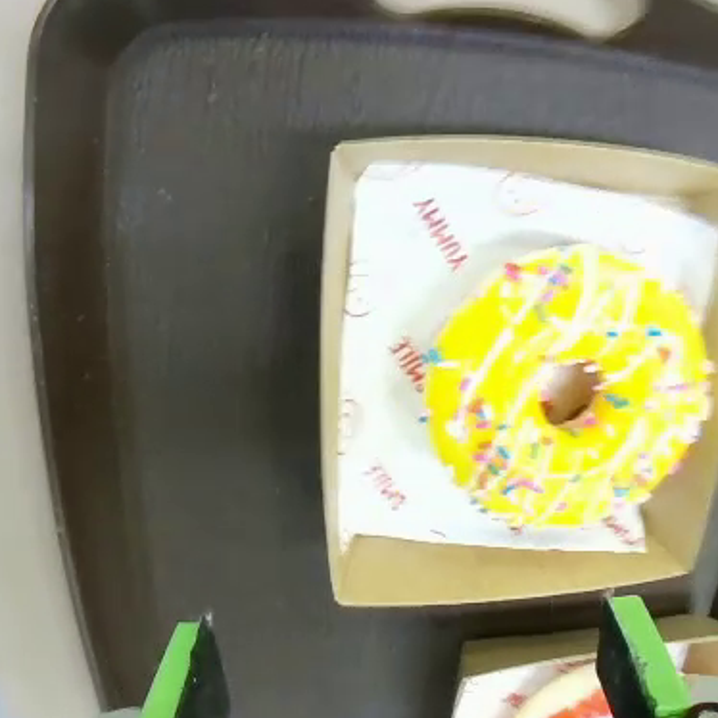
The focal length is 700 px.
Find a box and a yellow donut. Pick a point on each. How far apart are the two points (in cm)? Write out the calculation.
Box: pixel (377, 571), depth: about 24.2 cm
Yellow donut: pixel (569, 388), depth: about 21.8 cm
Difference across the image: about 9.0 cm
Depth difference = 24.2 - 21.8 = 2.4 cm
Straight-line distance = sqrt(difference across the image^2 + depth difference^2) = sqrt(9.0^2 + 2.4^2) = 9.3 cm
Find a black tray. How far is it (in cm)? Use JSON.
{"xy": [196, 79], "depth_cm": 19.2}
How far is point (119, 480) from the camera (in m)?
0.236
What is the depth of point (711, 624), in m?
0.289
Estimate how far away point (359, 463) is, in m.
0.241
